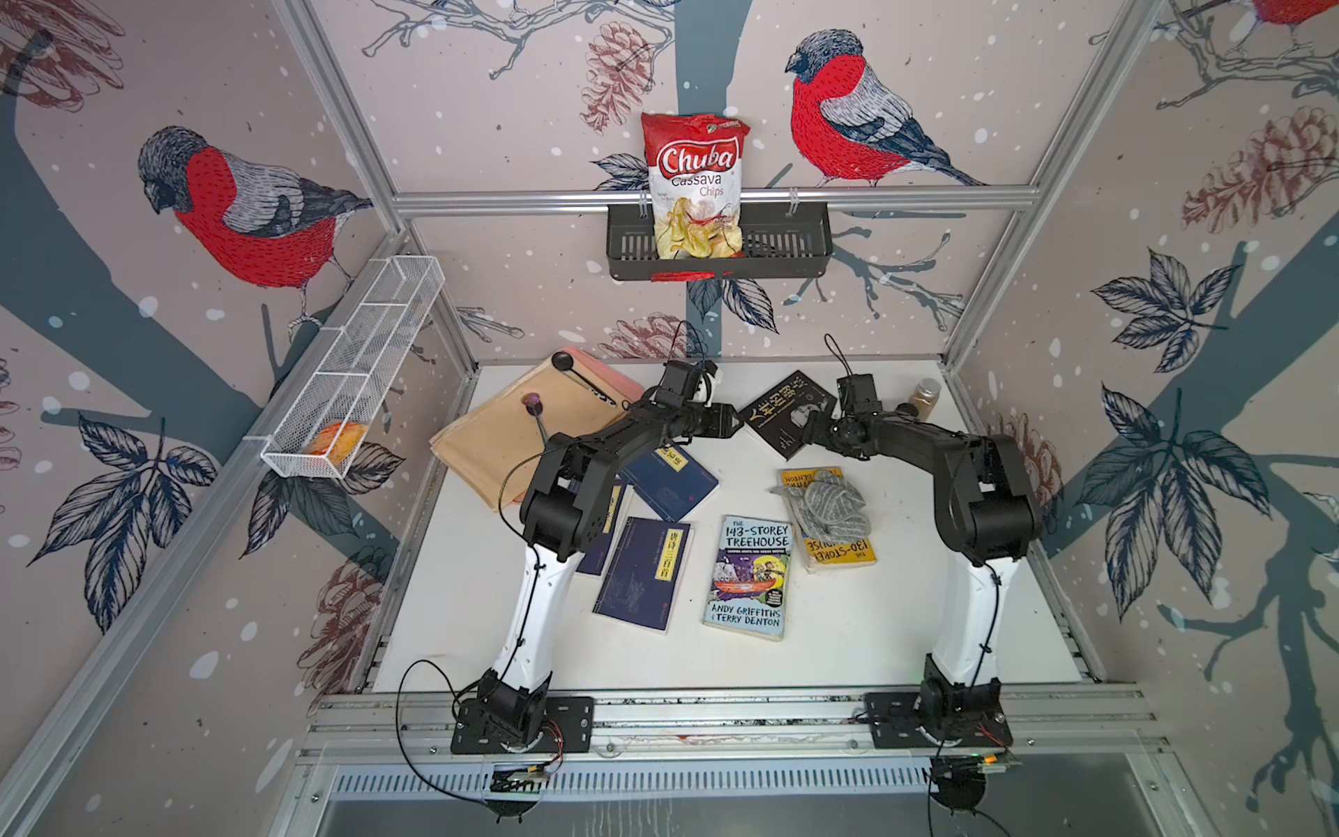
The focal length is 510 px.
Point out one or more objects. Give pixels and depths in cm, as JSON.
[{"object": "colourful treehouse book", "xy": [751, 557], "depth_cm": 89.0}, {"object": "red cassava chips bag", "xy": [695, 186], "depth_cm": 83.4}]
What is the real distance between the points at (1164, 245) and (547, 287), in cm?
107.4
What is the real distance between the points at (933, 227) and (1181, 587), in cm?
72.7
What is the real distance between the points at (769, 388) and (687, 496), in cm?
33.1
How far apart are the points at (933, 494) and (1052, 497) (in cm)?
52.1
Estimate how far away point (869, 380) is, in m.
0.866
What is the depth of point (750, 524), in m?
0.931
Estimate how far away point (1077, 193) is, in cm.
88.9
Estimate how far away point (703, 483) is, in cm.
99.6
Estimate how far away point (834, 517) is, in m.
0.885
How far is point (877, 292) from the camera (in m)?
1.170
